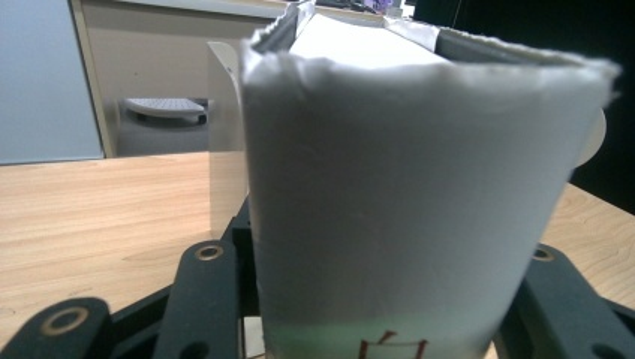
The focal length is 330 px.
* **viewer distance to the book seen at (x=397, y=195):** 4.8 centimeters
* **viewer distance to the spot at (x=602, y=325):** 5.5 centimeters
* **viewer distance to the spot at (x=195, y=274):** 6.9 centimeters
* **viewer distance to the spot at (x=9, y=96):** 112.3 centimeters
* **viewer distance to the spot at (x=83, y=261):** 25.9 centimeters
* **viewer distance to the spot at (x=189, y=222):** 31.9 centimeters
